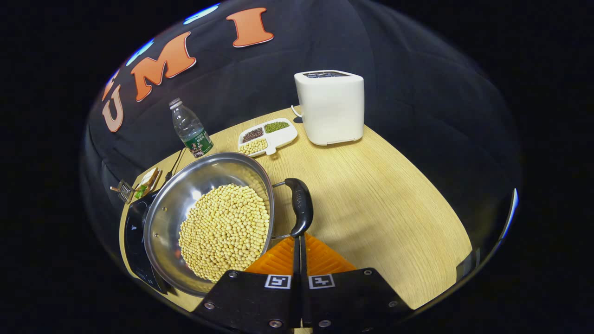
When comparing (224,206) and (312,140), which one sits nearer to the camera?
(224,206)

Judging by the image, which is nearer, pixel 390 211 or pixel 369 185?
pixel 390 211

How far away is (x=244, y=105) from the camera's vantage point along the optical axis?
530 millimetres

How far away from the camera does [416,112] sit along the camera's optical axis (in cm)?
42.8

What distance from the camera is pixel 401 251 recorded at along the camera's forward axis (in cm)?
12.5

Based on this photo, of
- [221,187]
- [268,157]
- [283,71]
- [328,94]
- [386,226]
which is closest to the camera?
[386,226]

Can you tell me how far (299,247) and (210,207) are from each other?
0.674ft

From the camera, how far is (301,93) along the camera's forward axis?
0.755 feet

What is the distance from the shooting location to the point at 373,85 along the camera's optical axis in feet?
1.66

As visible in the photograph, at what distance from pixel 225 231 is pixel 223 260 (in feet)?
0.18

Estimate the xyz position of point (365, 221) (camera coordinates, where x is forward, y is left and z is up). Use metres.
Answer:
(0.172, -0.090, -0.077)

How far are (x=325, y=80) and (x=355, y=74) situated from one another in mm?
523

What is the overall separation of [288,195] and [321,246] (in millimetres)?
132

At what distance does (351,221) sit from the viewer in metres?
0.18

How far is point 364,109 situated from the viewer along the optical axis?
62.1cm

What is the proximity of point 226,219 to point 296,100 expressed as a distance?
0.58 meters

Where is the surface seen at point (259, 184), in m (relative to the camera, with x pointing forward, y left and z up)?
(0.228, 0.061, -0.025)

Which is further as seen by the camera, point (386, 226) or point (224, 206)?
point (224, 206)

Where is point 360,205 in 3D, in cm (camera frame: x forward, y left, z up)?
(19.2, -9.0, -5.6)

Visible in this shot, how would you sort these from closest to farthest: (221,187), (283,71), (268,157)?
(221,187)
(268,157)
(283,71)

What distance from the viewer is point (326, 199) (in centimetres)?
21.3

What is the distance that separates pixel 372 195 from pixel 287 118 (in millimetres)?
364

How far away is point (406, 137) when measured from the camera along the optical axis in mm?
542
